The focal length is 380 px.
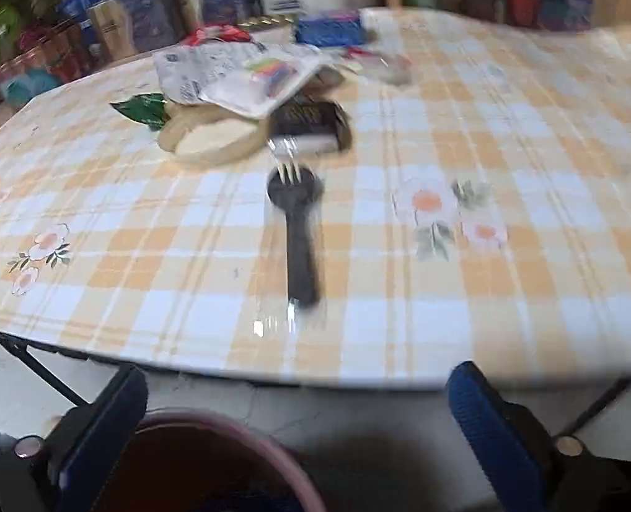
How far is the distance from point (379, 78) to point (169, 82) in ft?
0.650

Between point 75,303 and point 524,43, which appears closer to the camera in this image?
point 75,303

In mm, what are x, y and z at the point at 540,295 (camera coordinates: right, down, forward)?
(107, 18, 159)

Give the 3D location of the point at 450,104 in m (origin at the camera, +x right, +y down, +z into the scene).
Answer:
(0.116, -0.129, 0.293)

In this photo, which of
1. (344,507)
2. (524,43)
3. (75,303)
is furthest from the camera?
(344,507)

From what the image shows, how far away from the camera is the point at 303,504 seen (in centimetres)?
23.7

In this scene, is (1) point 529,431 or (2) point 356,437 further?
(2) point 356,437

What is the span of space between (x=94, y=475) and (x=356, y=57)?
1.376ft

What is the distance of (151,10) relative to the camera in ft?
2.185

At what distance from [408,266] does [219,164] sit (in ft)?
0.517

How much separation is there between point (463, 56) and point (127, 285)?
0.418 metres

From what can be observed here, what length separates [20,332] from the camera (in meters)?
0.180

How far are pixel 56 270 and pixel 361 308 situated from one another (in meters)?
0.199

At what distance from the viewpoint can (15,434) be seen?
601 millimetres

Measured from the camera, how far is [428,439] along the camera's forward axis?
0.562m

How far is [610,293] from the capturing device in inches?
5.97

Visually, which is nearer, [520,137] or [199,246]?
[199,246]

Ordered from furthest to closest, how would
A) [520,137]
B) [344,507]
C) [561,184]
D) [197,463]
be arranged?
[344,507] > [197,463] > [520,137] > [561,184]

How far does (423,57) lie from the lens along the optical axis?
1.243 ft

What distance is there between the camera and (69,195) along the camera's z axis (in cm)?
27.5

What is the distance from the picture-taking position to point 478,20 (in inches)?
19.49

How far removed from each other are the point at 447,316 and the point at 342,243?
0.217 feet

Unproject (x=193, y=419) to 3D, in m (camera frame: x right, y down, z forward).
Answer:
(-0.104, 0.141, 0.296)
